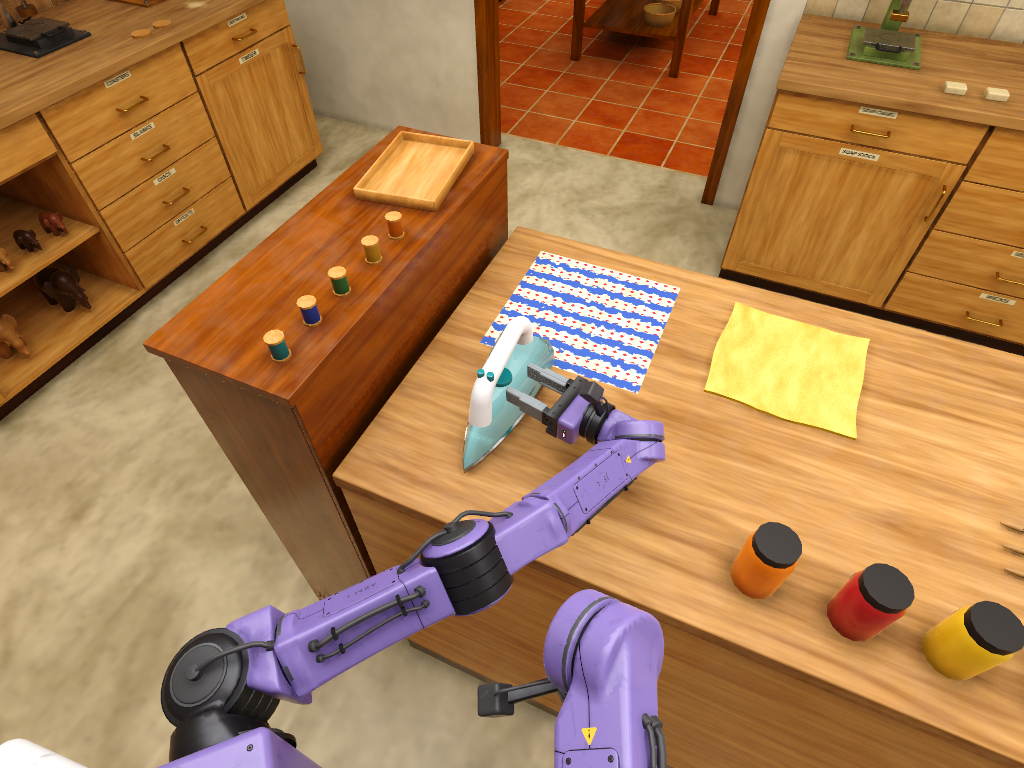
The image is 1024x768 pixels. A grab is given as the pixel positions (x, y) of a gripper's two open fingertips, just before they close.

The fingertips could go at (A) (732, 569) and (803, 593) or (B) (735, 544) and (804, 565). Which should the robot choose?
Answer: B

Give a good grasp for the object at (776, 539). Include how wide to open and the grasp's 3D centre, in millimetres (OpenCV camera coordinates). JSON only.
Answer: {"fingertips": [[740, 533], [799, 575]], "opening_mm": 87, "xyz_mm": [346, 229, 815]}

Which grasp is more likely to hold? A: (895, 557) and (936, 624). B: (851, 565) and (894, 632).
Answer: B

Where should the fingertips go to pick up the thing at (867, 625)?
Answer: [[846, 568], [906, 625]]

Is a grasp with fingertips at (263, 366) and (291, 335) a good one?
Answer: Yes

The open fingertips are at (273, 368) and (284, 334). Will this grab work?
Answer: Yes

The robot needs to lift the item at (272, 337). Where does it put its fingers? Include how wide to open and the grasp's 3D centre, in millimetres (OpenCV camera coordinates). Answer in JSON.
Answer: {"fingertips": [[263, 357], [295, 345]], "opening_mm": 48, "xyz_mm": [-348, -49, 909]}

